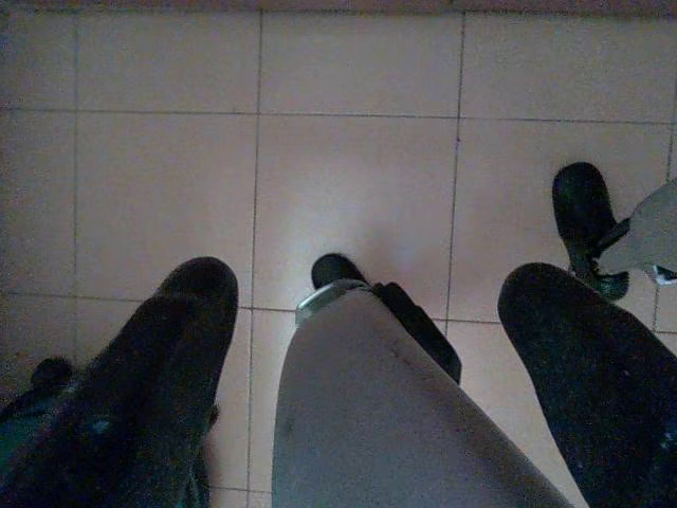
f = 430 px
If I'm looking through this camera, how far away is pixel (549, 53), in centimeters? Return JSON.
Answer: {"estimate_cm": 56.3}
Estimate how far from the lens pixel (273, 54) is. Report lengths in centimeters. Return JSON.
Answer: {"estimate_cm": 59.4}
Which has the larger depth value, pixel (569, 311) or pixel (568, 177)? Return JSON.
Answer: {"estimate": "pixel (568, 177)"}
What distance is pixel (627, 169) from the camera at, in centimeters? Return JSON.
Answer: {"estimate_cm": 56.7}
